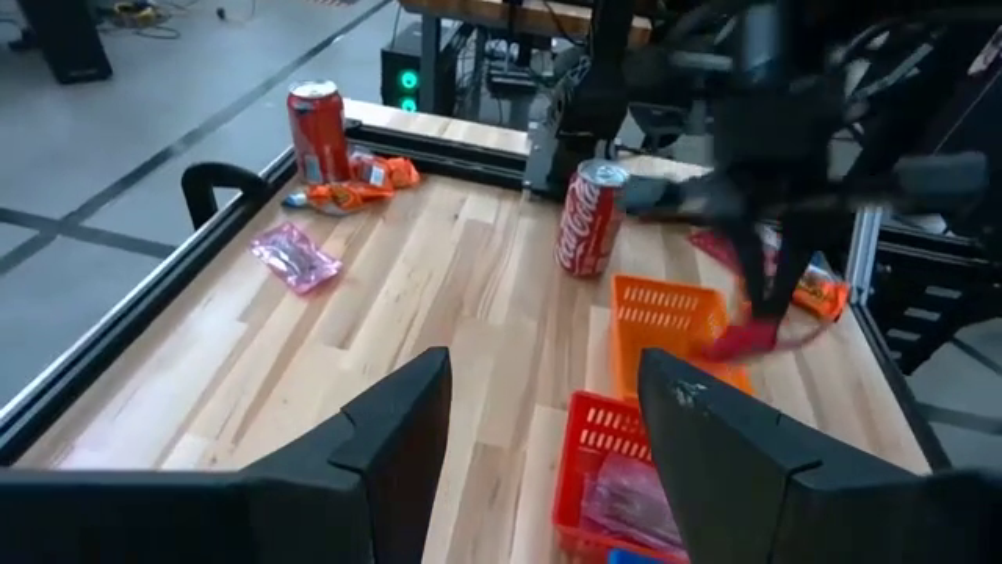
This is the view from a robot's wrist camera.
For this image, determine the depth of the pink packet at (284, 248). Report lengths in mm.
565
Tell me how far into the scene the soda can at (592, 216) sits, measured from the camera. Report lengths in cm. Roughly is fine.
54
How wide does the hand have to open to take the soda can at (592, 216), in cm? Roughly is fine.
6
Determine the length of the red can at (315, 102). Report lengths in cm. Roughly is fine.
12
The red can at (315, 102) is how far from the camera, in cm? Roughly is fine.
59
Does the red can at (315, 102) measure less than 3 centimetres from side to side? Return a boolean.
False
